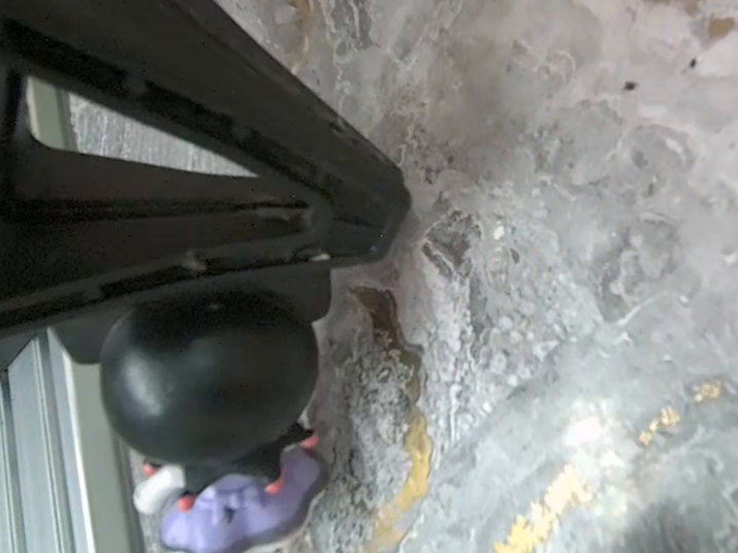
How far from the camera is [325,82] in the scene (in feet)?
0.56

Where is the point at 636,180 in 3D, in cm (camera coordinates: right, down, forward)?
(4.5, -1.5, 10.9)

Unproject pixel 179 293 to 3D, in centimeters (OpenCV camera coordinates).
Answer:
(-2.7, 0.2, 11.3)

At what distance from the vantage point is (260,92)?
0.307 feet

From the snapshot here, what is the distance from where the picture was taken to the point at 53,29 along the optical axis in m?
0.08

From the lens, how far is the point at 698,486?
0.323 feet

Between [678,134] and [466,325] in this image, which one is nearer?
[678,134]

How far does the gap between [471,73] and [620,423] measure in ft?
0.23

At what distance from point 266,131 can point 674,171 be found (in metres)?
0.06

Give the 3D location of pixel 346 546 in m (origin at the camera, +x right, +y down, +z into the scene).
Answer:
(-0.003, 0.051, 0.150)

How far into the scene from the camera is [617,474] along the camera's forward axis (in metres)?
0.11

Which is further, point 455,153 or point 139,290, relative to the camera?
point 455,153

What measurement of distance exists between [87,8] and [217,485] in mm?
86

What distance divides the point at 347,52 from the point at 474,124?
0.04m

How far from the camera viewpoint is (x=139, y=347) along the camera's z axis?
12.5 cm

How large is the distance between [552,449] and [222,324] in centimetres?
5.9

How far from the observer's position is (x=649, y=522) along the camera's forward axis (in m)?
0.10

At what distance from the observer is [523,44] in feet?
0.42

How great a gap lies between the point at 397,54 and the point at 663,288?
0.08 metres

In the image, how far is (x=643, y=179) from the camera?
10.8 cm
